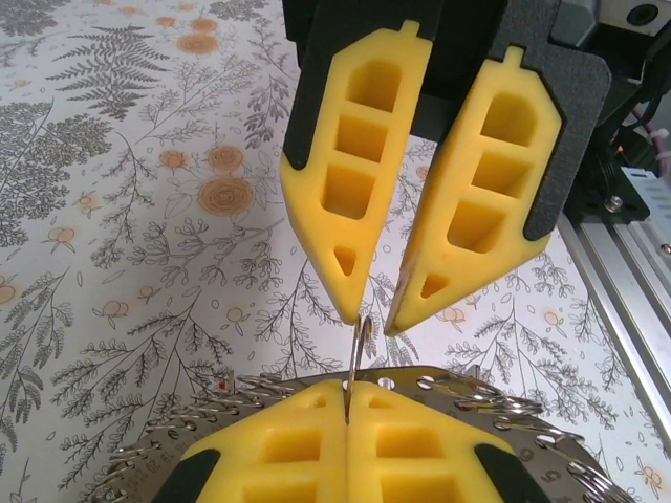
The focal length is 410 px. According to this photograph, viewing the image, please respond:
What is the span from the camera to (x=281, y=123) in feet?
1.161

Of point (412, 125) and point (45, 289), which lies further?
point (45, 289)

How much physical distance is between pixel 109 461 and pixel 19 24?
432 mm

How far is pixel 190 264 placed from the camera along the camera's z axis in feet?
0.844

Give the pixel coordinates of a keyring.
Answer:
(362, 341)

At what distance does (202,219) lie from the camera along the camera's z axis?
280mm

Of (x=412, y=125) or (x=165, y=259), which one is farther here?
(x=165, y=259)

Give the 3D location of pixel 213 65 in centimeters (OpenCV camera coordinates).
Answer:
(-12.2, -18.2, 39.4)

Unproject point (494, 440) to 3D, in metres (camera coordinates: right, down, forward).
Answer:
(0.025, 0.030, 0.065)

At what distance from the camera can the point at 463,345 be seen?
24.7cm

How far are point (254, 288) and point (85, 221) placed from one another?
123 mm

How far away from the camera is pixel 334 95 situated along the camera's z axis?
0.291 feet

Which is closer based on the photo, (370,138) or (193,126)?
(370,138)

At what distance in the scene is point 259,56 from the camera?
0.416 m

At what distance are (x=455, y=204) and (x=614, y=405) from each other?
225 millimetres

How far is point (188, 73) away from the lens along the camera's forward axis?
1.249 feet

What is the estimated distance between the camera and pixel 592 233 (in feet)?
1.056

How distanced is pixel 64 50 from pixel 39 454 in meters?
0.362
